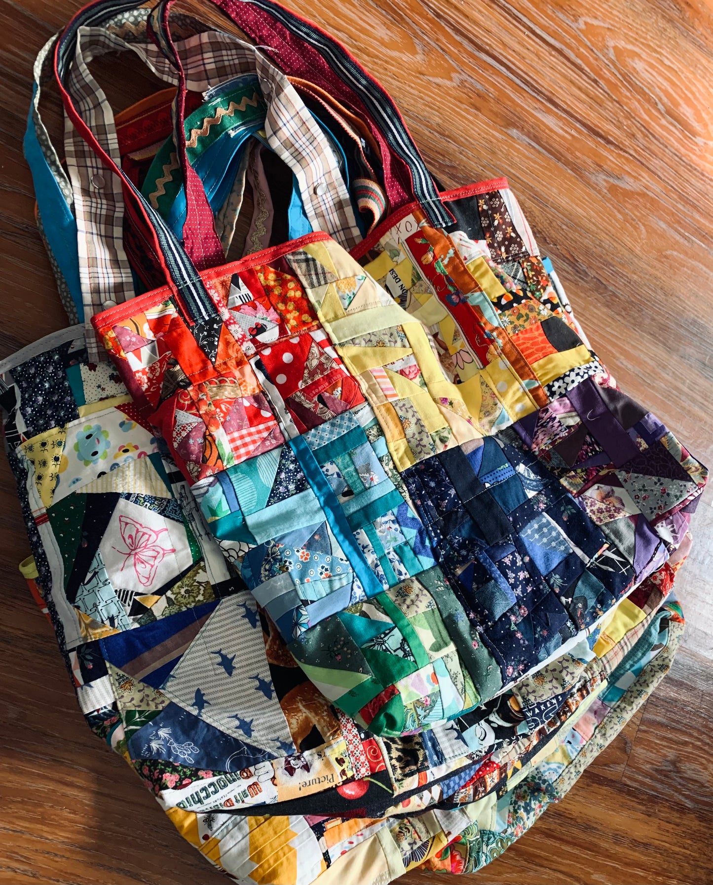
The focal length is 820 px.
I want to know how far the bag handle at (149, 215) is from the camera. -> 69.5 cm
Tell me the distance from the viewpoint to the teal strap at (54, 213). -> 70.8 cm
